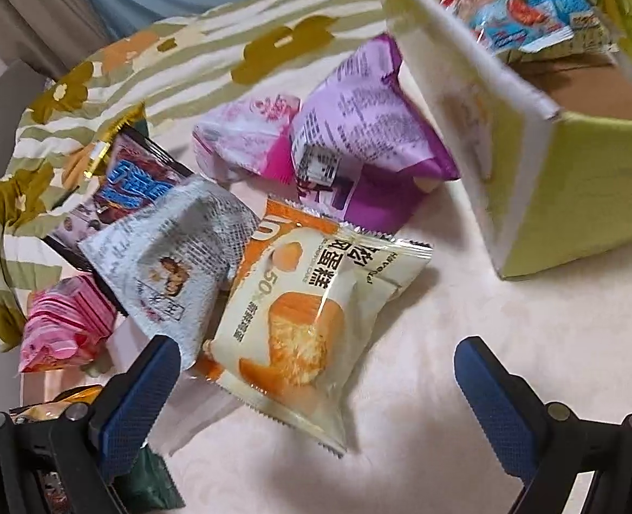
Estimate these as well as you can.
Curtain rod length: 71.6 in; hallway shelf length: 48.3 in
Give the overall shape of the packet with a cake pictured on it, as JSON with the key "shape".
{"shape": "rectangular"}
Calculate the distance from the cake packet at <308, 315> to the spot at <497, 220>. [mm] Tell me briefly.
Around 100mm.
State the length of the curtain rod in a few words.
71.6 in
Range to the cake packet at <308, 315>? [mm] Answer in a sentence.
The depth is 147mm.
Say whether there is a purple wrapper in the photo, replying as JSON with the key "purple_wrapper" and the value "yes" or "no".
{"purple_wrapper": "yes"}
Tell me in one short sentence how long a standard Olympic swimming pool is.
A standard Olympic swimming pool is 50 metres long.
please estimate depth for the spot at <102, 180>
[mm] Tell me briefly.
Around 221mm.
Guess how far the spot at <174, 512> is from the lens. [mm] Tell me briefly.
167mm from the camera.
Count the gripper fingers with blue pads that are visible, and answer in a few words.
Two gripper fingers
